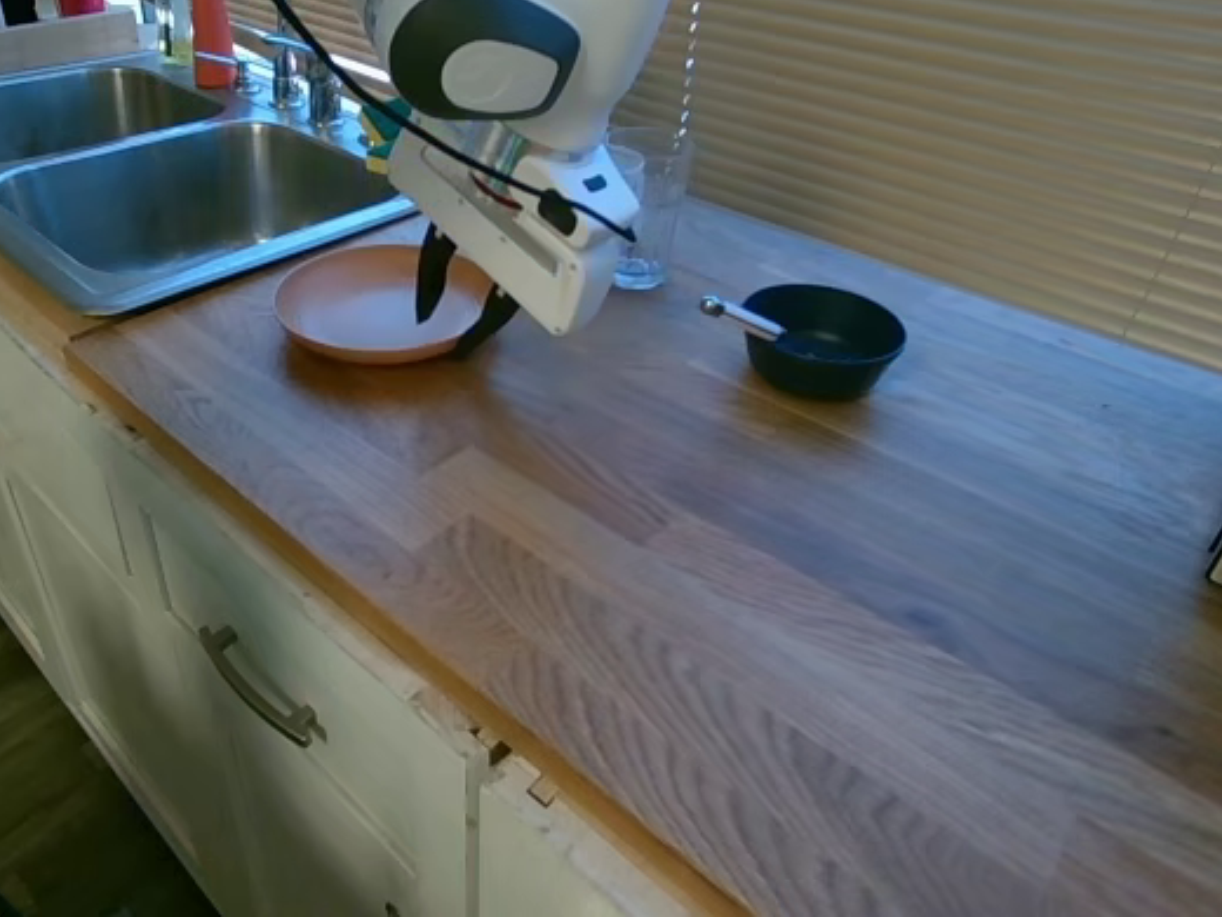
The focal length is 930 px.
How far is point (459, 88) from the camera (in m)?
0.508
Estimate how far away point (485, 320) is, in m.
0.702
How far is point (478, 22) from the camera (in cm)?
48.4
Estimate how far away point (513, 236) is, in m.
0.647
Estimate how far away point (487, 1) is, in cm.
48.4
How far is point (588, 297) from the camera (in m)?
0.619
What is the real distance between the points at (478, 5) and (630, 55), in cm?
11.0
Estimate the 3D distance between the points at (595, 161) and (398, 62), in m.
0.167
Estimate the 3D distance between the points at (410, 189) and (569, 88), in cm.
18.6
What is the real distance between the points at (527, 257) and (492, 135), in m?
0.092
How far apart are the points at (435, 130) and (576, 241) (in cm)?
14.6
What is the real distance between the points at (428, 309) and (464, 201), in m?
0.118
